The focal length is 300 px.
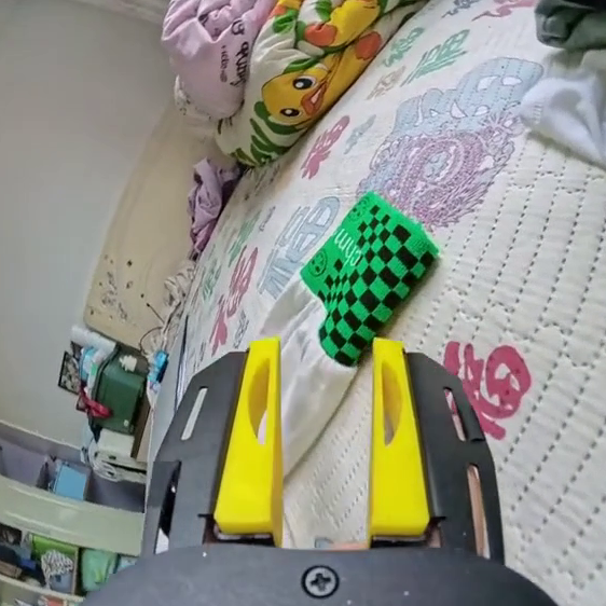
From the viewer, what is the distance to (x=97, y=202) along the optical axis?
6.710 feet

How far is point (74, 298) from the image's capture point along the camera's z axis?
2.188 metres

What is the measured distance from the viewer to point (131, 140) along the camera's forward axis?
1.981 meters

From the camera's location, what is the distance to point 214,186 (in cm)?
182.1

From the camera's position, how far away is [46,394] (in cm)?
227.1

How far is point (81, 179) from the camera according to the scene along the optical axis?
1954 mm

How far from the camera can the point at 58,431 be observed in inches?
92.43
